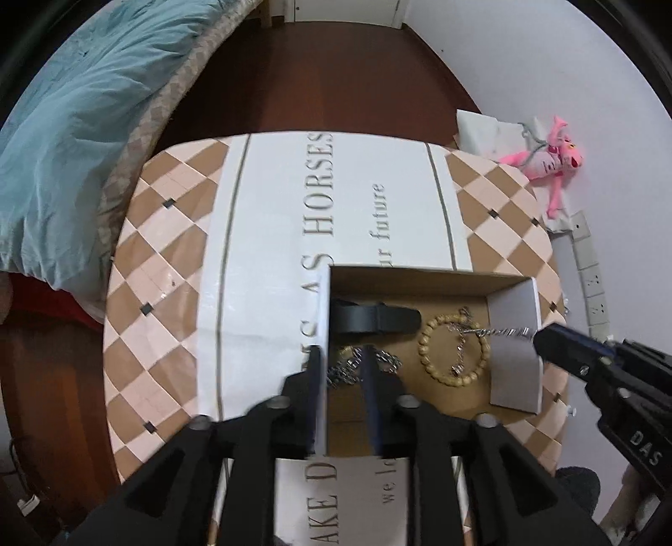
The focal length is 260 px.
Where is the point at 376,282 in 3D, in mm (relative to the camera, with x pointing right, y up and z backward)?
(29, 2, -194)

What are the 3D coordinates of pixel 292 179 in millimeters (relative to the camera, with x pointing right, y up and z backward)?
(-48, 112, -255)

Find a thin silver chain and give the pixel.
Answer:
(504, 332)

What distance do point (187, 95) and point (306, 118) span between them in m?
0.691

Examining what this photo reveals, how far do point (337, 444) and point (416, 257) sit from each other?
0.597 feet

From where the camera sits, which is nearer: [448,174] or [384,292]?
[384,292]

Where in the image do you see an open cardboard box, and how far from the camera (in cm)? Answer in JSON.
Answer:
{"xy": [517, 349], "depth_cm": 18.7}

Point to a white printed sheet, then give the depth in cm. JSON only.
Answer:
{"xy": [273, 219], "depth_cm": 24.2}

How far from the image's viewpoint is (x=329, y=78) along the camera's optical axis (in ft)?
3.116

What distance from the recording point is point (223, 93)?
87.2 centimetres

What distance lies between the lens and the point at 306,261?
0.769 feet

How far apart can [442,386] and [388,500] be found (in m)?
0.129

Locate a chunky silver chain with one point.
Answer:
(389, 361)

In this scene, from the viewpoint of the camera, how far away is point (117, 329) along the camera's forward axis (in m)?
0.196

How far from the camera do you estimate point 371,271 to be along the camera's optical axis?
17.2cm

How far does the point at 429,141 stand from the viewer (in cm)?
89.3

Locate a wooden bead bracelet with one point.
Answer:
(454, 381)

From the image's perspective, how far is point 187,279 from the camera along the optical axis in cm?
21.9

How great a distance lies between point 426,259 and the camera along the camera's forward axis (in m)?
0.246

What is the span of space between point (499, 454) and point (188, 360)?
236 mm

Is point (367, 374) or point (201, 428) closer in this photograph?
point (201, 428)

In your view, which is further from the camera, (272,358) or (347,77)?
(347,77)

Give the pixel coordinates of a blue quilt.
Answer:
(84, 126)
